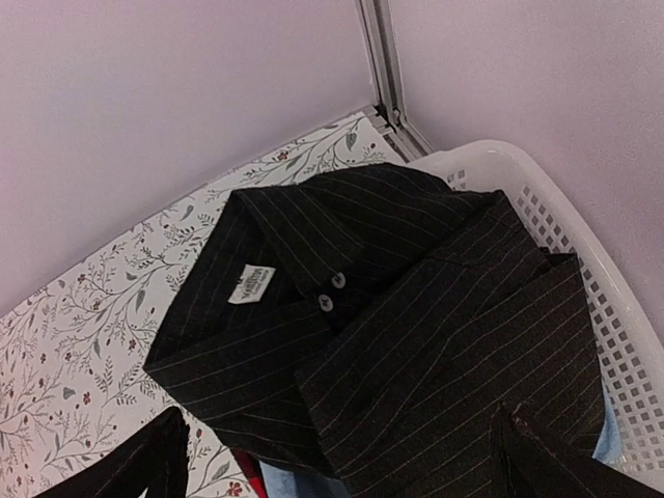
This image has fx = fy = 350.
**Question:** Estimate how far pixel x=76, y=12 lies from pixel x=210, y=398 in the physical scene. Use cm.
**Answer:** approximately 38.9 centimeters

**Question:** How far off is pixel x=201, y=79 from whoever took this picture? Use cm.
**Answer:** approximately 37.1 centimeters

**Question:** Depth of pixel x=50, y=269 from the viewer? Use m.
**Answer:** approximately 0.477 meters

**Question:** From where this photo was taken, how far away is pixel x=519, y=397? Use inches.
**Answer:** approximately 6.7 inches

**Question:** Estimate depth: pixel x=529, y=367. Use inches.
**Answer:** approximately 7.0 inches

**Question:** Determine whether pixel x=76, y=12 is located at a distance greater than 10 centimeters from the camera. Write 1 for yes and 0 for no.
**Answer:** 1

